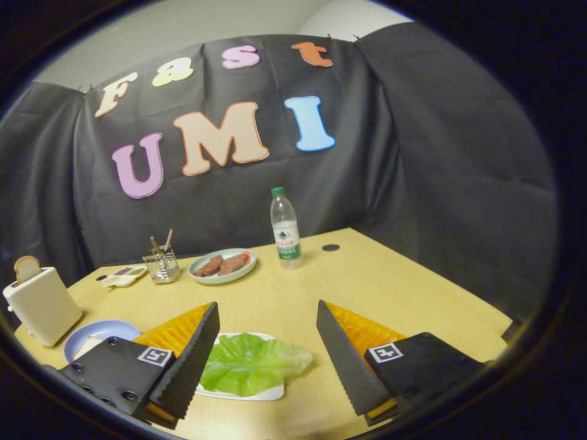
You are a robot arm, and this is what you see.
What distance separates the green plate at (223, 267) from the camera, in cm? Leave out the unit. 52.9
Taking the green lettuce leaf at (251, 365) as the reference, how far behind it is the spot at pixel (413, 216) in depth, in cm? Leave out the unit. 65.6
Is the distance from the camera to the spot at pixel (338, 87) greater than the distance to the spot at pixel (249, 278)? yes
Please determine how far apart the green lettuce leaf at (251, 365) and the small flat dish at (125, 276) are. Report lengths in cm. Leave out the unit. 63.3
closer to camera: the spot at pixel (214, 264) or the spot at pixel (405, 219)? spot at pixel (214, 264)
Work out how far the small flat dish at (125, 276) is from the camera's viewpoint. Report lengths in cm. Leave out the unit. 50.1
